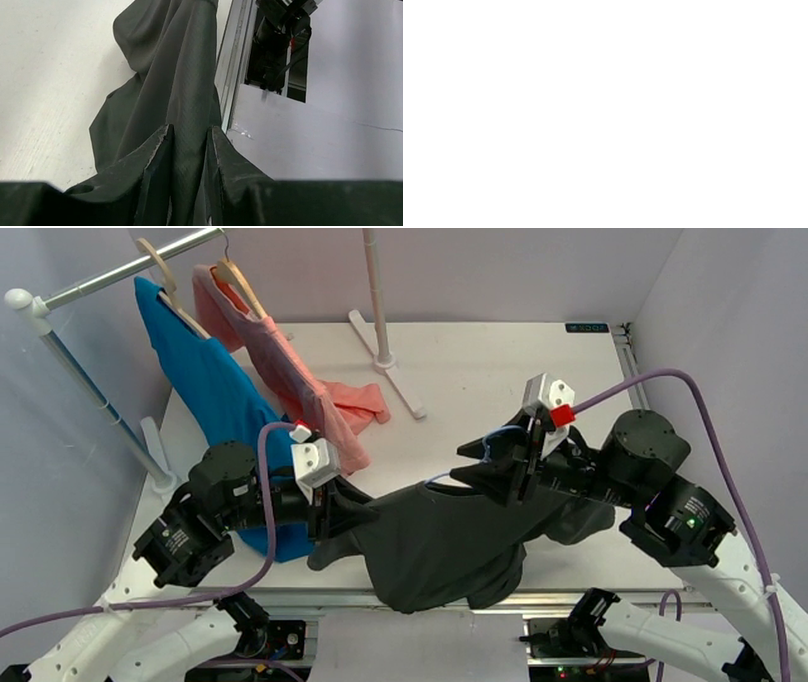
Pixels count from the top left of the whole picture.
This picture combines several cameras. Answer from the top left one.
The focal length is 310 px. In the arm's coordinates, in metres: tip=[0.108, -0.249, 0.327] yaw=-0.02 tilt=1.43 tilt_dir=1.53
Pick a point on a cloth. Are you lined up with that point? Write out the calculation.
Cloth: pixel (184, 62)
Spot straight below the gripper: (190, 132)
Error right in the image ≈ -0.006 m
Error up in the image ≈ 0.027 m
Image right, in the arm's axes = (cos(yaw), sin(yaw)) = (cos(-0.02), sin(-0.02)) = (1.000, -0.020)
Image up, in the arm's axes = (-sin(yaw), cos(yaw)) = (0.020, 1.000)
Move = error right × image right + error up × image up = -0.006 × (1.000, -0.020) + 0.027 × (0.020, 1.000) = (-0.005, 0.027) m
Goal = tip + move = (0.108, -0.249) + (-0.005, 0.027) = (0.103, -0.222) m
Length of the move = √((-0.005)² + 0.027²) = 0.027 m
Lined up (within 0.02 m)? 0.027 ≥ 0.02, so no
